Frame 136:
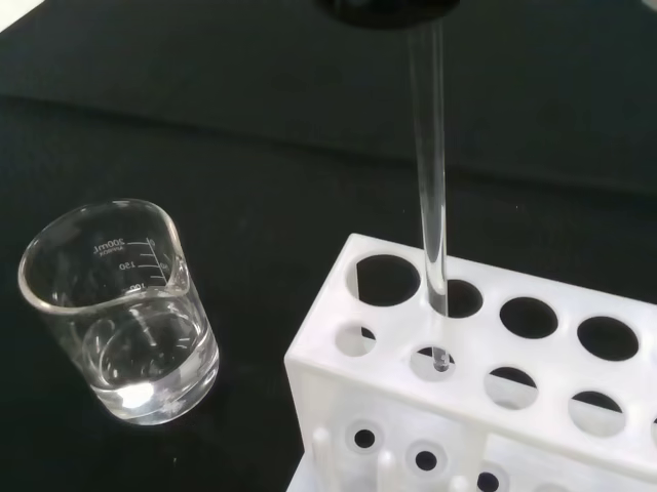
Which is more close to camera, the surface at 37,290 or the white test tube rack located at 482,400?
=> white test tube rack located at 482,400
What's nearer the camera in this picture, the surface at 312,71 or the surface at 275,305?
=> surface at 275,305
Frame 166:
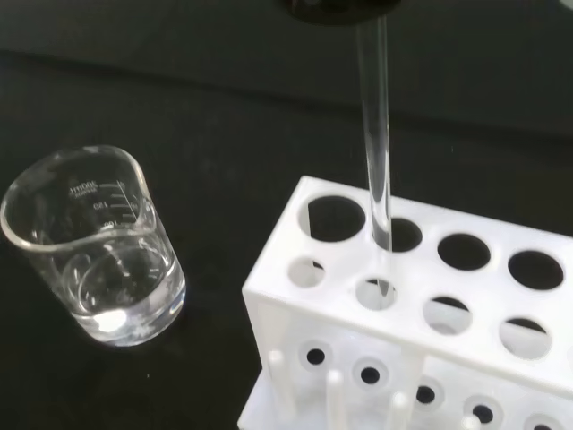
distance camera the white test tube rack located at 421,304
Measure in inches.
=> 8.6
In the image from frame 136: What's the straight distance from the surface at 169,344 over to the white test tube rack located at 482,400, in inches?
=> 6.3
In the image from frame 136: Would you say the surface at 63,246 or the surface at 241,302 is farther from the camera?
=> surface at 241,302
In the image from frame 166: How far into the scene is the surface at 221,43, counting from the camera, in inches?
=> 19.8
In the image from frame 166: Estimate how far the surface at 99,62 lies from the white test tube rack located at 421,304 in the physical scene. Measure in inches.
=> 15.7
